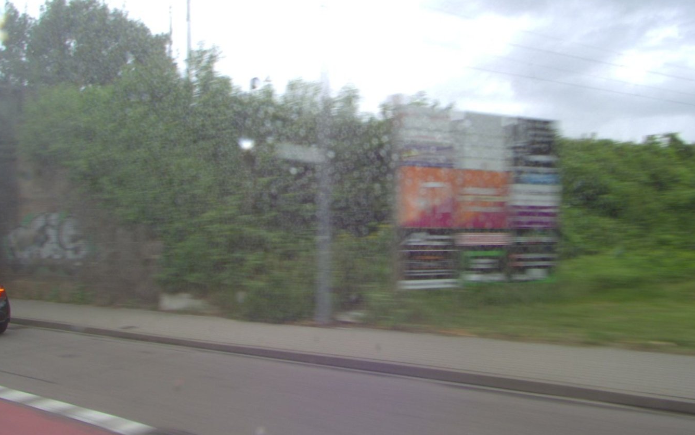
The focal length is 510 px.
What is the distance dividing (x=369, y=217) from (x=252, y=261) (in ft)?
16.3

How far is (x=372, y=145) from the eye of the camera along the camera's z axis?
57.8 ft

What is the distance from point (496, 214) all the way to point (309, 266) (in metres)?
4.00

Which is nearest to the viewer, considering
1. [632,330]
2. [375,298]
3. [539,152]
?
[632,330]

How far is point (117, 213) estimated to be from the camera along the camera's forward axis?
41.4ft

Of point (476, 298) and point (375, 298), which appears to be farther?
point (476, 298)

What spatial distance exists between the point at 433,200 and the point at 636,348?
4.24 metres

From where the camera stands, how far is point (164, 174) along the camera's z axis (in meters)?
14.2

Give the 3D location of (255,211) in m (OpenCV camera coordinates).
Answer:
(-2.51, -0.15, 13.83)

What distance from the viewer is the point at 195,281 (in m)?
11.4

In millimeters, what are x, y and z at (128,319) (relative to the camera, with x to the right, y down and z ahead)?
(-4638, 2072, 10588)

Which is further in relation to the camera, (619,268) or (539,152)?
(619,268)

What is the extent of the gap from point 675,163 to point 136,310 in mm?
25627

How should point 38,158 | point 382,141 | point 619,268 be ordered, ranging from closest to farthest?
point 619,268 < point 38,158 < point 382,141

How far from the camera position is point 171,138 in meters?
15.2

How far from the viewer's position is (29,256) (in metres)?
15.1

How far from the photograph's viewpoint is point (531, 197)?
1090 cm

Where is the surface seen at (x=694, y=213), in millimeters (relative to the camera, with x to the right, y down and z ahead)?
(13858, -146, 20798)

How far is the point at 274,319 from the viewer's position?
9658mm

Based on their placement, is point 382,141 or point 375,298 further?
point 382,141

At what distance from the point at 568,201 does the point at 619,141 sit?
29.3 feet

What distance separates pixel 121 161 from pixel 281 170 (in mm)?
4473

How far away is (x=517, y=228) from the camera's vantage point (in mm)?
10770
